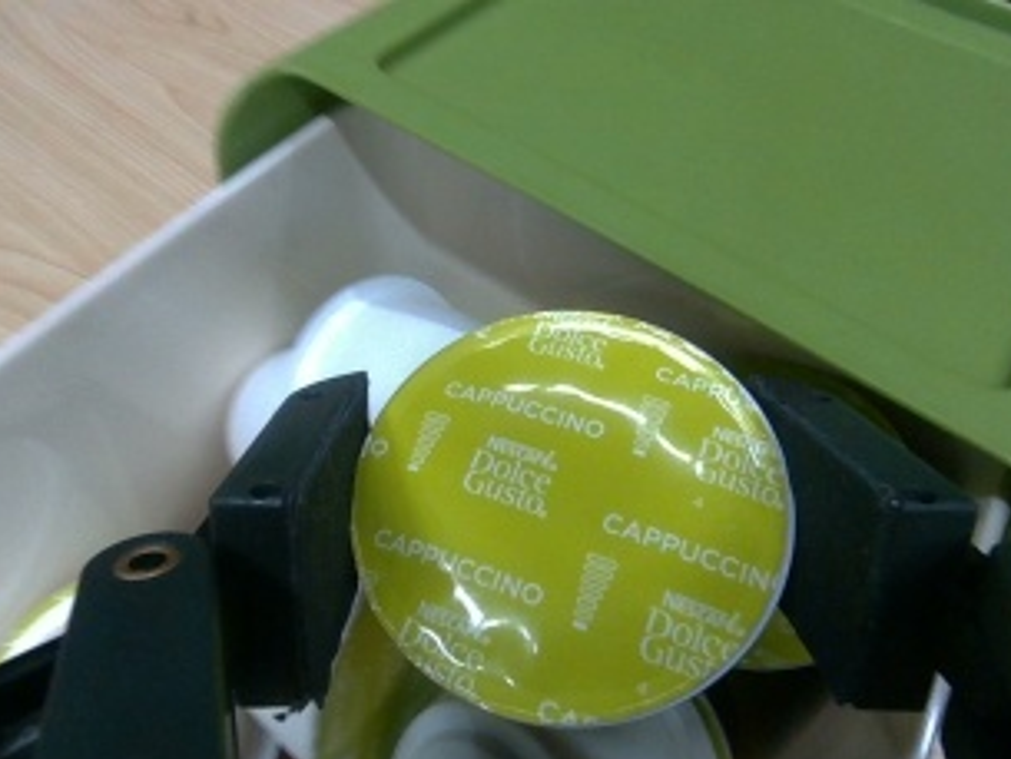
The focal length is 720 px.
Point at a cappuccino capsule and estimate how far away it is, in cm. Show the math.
Pixel: (575, 515)
Opposite edges: (353, 518), (790, 518)
Apparent size = 790 - 353 = 437 px
Real size ~ 5.2 cm
Distance from the camera = focal length * real size / apparent size = 720 * 5.2 / 437 = 8.6 cm
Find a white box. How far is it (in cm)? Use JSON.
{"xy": [31, 449], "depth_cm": 12.0}
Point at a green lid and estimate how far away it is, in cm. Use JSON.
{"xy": [777, 183], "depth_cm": 12.2}
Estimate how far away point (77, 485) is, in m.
0.133
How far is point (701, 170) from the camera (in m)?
0.123
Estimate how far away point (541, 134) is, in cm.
12.7
